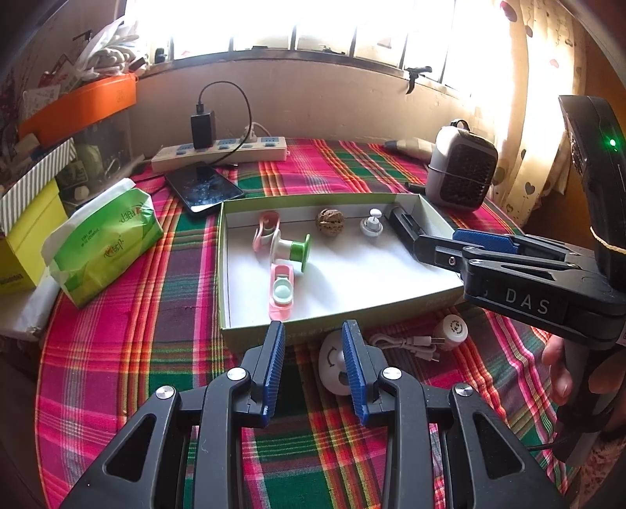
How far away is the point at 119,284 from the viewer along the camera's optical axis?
0.600 feet

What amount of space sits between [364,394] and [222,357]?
120mm

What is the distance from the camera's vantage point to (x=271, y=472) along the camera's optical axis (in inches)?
4.14

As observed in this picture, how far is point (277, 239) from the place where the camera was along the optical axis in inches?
7.94

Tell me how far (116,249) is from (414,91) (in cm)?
70.7

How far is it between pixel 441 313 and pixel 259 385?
18.8 centimetres

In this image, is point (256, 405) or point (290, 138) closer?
point (256, 405)

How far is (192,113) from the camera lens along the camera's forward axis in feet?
1.37

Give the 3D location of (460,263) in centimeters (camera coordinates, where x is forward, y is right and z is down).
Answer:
(11.8, 8.3, -0.2)

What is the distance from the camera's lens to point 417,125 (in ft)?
1.79

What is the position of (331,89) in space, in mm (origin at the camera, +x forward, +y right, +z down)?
(455, 44, -416)

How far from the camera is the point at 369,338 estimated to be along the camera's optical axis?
0.17 meters

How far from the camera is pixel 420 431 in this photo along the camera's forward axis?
1.97 inches

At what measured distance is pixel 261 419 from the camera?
0.07m

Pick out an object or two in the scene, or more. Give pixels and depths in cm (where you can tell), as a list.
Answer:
- walnut (331,221): 23.9 cm
- power strip (220,150): 36.4 cm
- grey heater (462,172): 29.4 cm
- shallow box (333,317): 15.0 cm
- white cable (411,345)
- white knob (372,224): 25.2 cm

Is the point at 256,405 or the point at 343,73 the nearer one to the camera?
the point at 256,405

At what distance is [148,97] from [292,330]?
58.7cm

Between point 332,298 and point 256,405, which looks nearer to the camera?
point 256,405
